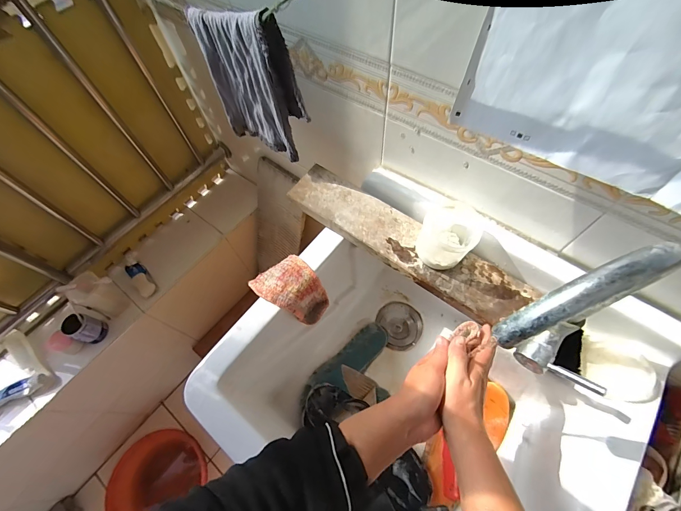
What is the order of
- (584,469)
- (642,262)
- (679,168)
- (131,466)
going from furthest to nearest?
(131,466), (584,469), (679,168), (642,262)

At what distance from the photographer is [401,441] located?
332 mm

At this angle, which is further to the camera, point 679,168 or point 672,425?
point 672,425

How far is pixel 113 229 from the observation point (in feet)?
2.92

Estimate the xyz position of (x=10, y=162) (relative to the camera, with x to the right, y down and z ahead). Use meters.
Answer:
(-0.735, -0.207, 0.685)

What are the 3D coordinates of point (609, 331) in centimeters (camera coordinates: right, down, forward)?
(42.5, 11.9, 50.5)

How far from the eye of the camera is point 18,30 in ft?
1.80

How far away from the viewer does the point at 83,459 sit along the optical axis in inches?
41.93

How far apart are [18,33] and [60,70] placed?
94 mm

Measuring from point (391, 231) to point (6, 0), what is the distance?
0.75 metres

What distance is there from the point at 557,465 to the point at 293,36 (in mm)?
774

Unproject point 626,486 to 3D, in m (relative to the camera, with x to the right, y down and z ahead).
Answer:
(0.366, 0.296, 0.408)

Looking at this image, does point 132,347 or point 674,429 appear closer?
point 674,429

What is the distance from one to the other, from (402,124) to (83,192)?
0.84m

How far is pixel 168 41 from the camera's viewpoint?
0.75m

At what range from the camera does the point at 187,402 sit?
1.566 ft

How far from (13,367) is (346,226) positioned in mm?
1093

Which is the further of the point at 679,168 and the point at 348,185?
the point at 348,185

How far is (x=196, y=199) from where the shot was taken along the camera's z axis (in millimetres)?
1118

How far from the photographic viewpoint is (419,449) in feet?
2.12

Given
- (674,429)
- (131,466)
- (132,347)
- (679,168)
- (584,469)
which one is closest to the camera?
(679,168)

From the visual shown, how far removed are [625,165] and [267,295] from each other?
19.39 inches

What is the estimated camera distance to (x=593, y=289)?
23.3 centimetres
